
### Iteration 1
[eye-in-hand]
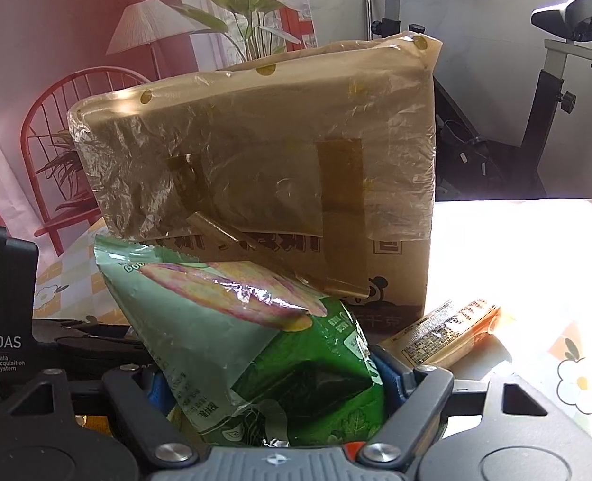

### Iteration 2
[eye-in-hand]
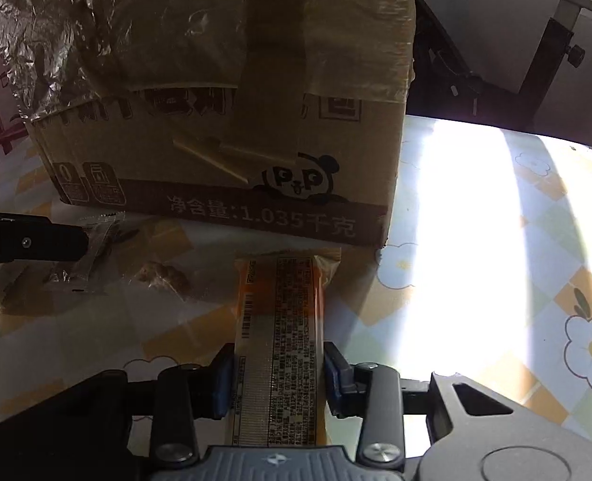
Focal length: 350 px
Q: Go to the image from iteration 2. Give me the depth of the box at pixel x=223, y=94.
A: About 6.6 in.
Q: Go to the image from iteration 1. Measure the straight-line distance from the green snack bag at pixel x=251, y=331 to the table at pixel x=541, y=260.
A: My estimate is 14.3 in.
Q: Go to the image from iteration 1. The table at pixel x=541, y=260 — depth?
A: 12.7 in.
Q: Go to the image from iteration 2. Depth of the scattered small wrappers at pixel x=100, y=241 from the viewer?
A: 9.3 in or so.
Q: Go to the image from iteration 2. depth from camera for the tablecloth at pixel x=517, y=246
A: The camera is 8.4 in from the tablecloth at pixel x=517, y=246.
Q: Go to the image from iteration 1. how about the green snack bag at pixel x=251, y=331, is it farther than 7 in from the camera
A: No.
